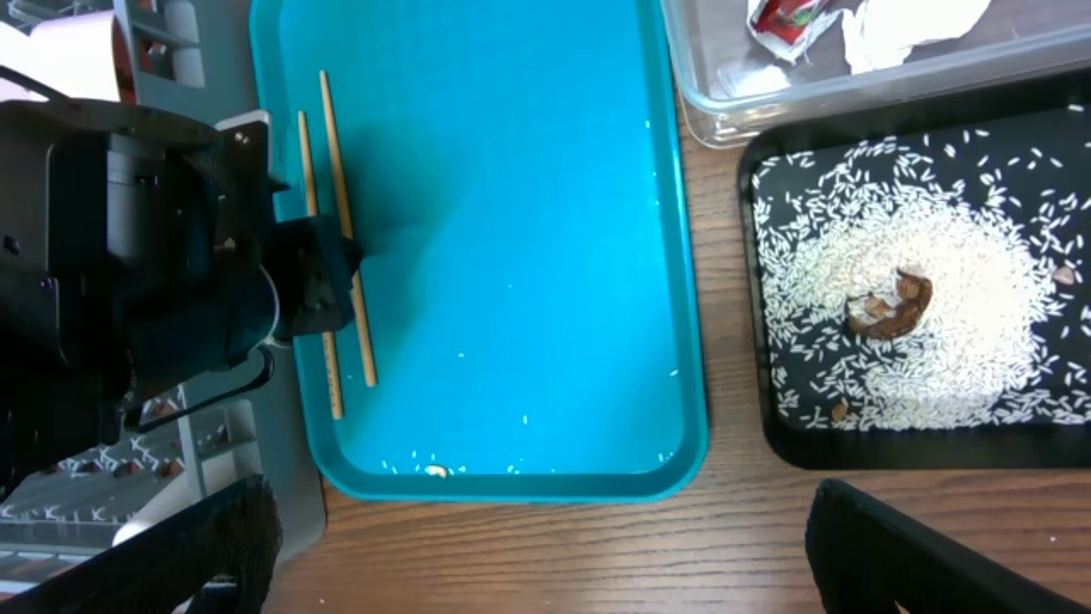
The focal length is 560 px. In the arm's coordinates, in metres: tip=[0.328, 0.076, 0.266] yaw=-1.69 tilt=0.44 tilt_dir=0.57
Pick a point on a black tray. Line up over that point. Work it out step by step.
Black tray: pixel (1016, 446)
Spot straight below the gripper: (664, 322)
Offset right in the picture ≈ 0.189 m
Offset up in the picture ≈ -0.059 m
Picture right, in the arm's axes = (cos(yaw), sin(yaw)) = (cos(-1.69), sin(-1.69)) = (-0.119, -0.993)
Picture up, in the arm's axes = (-sin(yaw), cos(yaw)) = (0.993, -0.119)
Move = offset right × picture right + offset up × picture up = 0.189 × (-0.119, -0.993) + (-0.059) × (0.993, -0.119) = (-0.081, -0.181) m
Goal = tip + move = (0.328, 0.076) + (-0.081, -0.181) = (0.247, -0.105) m
Distance to move = √((-0.081)² + (-0.181)²) = 0.198 m
Already lined up (within 0.02 m)? 0.198 ≥ 0.02, so no
